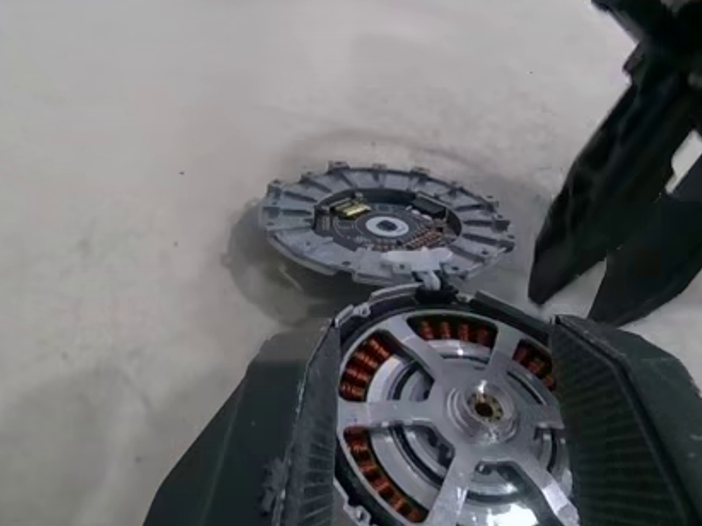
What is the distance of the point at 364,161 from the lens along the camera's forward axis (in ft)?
0.994

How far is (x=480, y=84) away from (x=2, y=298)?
0.289 meters

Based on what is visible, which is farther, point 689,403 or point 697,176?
point 697,176

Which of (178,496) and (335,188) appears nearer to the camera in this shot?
(178,496)

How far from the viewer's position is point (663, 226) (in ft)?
0.634

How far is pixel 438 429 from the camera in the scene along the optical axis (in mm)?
161

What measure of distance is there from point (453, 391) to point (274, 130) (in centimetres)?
17.3

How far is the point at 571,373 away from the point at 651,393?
0.99 inches

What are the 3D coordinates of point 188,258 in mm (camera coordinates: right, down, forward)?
(-55, -1, 231)

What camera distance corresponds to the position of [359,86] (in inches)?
14.06

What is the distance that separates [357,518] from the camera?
13.8cm

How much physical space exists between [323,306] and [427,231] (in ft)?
0.155

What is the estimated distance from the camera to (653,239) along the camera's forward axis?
0.194 m

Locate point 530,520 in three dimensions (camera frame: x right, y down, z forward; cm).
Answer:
(4.1, 5.8, 14.8)

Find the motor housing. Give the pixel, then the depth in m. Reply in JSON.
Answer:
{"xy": [460, 458], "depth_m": 0.156}

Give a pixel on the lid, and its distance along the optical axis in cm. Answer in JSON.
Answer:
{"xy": [383, 224], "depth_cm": 24.2}

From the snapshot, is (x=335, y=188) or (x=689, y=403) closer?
(x=689, y=403)

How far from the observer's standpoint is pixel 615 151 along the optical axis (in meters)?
0.181

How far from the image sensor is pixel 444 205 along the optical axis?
0.252m
